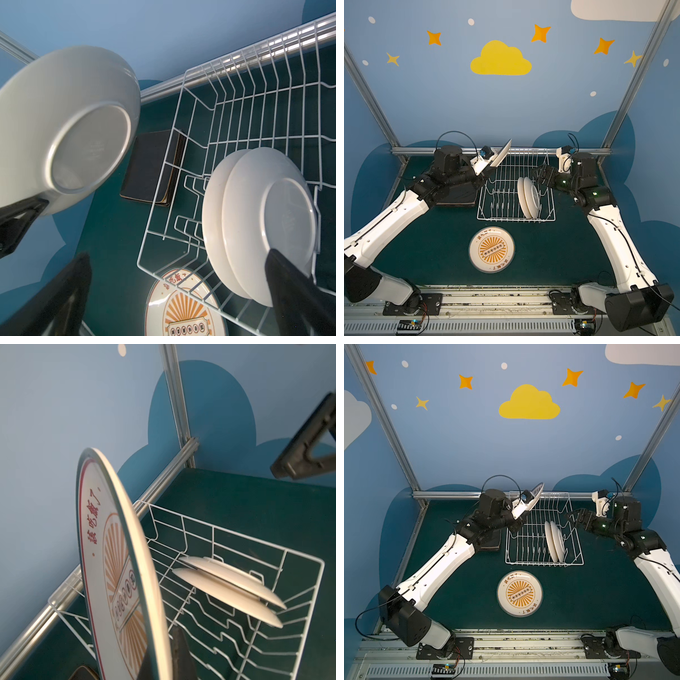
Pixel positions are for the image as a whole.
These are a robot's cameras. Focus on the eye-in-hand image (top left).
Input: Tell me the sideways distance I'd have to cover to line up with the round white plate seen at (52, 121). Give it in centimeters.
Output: left: 10.4cm
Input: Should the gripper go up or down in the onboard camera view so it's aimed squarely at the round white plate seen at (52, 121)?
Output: up
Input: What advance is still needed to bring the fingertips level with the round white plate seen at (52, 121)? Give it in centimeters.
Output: approx. 9.4cm
